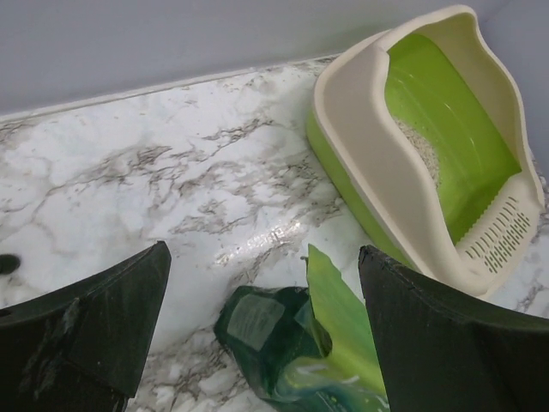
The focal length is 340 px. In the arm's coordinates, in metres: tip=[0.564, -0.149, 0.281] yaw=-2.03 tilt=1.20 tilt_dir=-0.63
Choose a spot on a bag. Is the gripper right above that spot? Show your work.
Bag: pixel (299, 343)
Going straight down, the gripper lands at: (186, 286)
Gap right in the picture ≈ 0.064 m
Gap up in the picture ≈ -0.049 m
Picture right, in the arm's axes = (cos(yaw), sin(yaw)) = (cos(-2.03), sin(-2.03)) = (-0.443, -0.896)
Picture up, in the arm's axes = (-sin(yaw), cos(yaw)) = (0.896, -0.443)
Move = gap right × picture right + gap up × picture up = 0.064 × (-0.443, -0.896) + (-0.049) × (0.896, -0.443) = (-0.072, -0.036) m
Goal = tip + move = (0.564, -0.149) + (-0.072, -0.036) = (0.492, -0.185) m
Distance to move = √((-0.072)² + (-0.036)²) = 0.080 m
Lined up (within 0.02 m)? 0.080 ≥ 0.02, so no
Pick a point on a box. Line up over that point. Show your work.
Box: pixel (377, 164)
Going straight down, the gripper lands at: (186, 286)
Gap right in the picture ≈ 0.183 m
Gap up in the picture ≈ 0.129 m
Picture right, in the arm's axes = (cos(yaw), sin(yaw)) = (cos(-2.03), sin(-2.03)) = (-0.443, -0.896)
Picture up, in the arm's axes = (-sin(yaw), cos(yaw)) = (0.896, -0.443)
Move = gap right × picture right + gap up × picture up = 0.183 × (-0.443, -0.896) + 0.129 × (0.896, -0.443) = (0.035, -0.221) m
Goal = tip + move = (0.564, -0.149) + (0.035, -0.221) = (0.599, -0.370) m
Distance to move = √(0.035² + (-0.221)²) = 0.224 m
Lined up already (within 0.02 m)? 0.224 ≥ 0.02, so no
